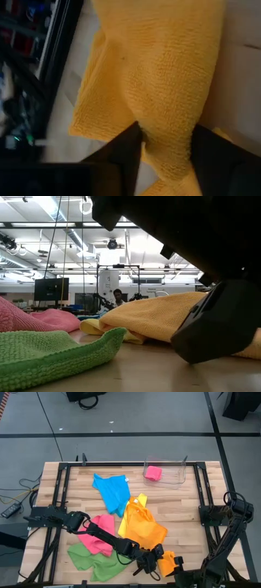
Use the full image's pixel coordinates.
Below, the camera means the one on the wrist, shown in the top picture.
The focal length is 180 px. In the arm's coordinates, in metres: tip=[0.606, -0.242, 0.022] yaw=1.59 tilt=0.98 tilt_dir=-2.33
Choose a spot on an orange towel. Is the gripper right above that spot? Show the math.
Orange towel: pixel (168, 155)
Spot straight below the gripper: (168, 130)
Error right in the image ≈ 0.007 m
Error up in the image ≈ -0.015 m
Image right, in the arm's axes = (cos(yaw), sin(yaw)) = (cos(1.59), sin(1.59)) = (-0.019, 1.000)
Image up, in the arm's axes = (-sin(yaw), cos(yaw)) = (-1.000, -0.019)
Move = error right × image right + error up × image up = 0.007 × (-0.019, 1.000) + (-0.015) × (-1.000, -0.019) = (0.015, 0.007) m
New position = tip + move = (0.606, -0.242) + (0.015, 0.007) = (0.621, -0.235) m
Length of the move = √(0.015² + 0.007²) = 0.017 m
Lined up (within 0.02 m)? 0.017 < 0.02, so yes
